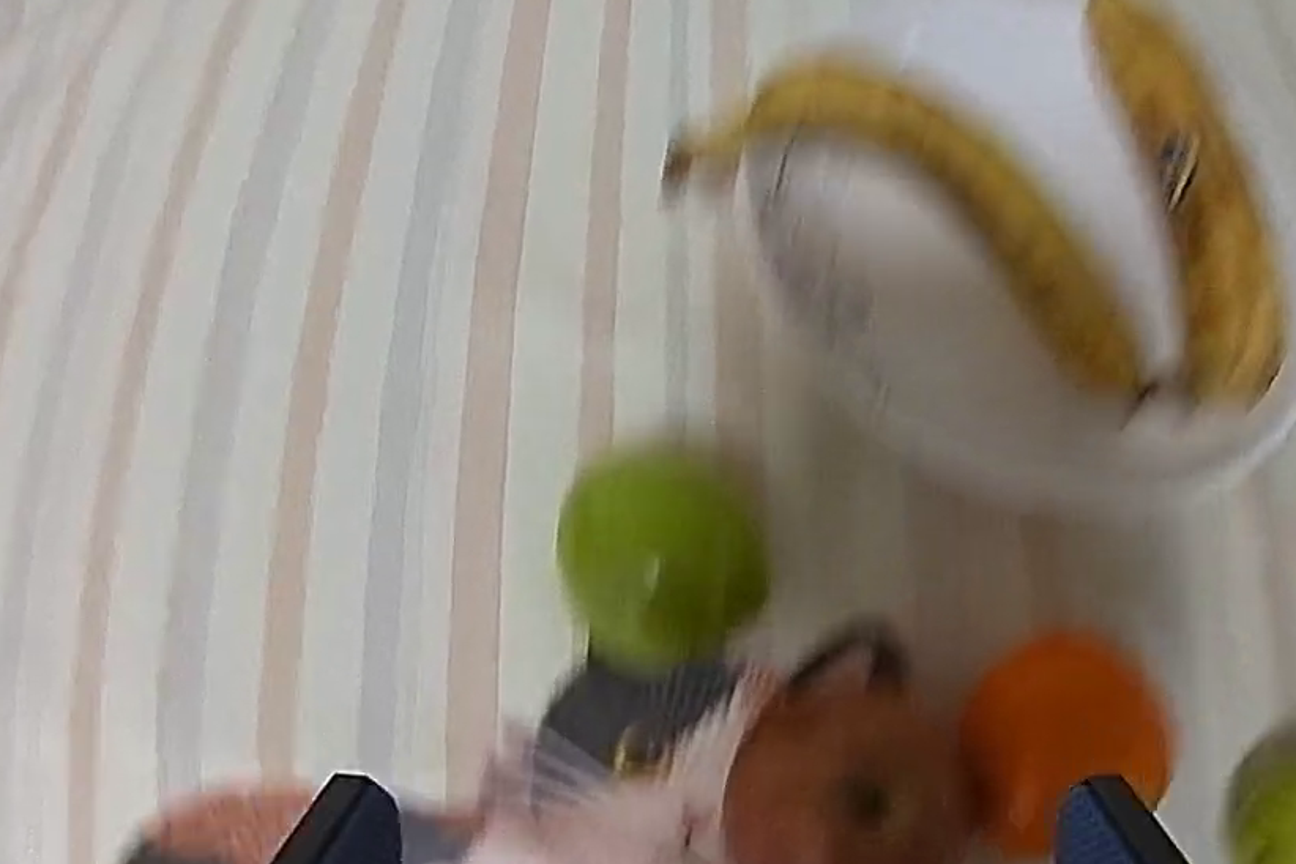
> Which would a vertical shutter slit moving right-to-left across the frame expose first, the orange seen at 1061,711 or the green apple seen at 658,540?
the orange
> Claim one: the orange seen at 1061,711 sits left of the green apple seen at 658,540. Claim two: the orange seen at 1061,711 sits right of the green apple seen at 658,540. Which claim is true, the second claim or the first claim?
the second claim
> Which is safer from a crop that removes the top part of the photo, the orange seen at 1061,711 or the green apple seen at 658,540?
the orange
